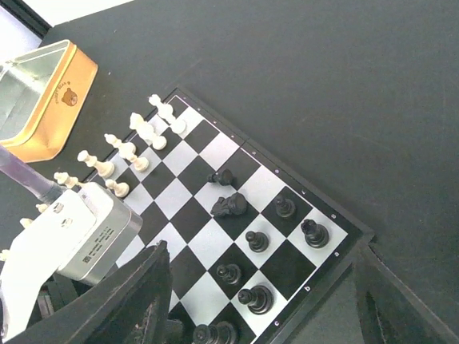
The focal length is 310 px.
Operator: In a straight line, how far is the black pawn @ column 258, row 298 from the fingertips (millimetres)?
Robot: ~138 millimetres
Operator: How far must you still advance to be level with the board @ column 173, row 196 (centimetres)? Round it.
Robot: ~18 centimetres
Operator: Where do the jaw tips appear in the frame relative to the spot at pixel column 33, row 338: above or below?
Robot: above
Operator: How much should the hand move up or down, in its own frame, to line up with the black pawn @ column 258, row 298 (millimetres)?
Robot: down by 113 millimetres
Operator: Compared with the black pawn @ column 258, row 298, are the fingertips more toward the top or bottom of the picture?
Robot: top
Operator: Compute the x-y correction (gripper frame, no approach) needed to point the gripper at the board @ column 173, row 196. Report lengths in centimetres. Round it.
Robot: left by 8 centimetres; down by 10 centimetres
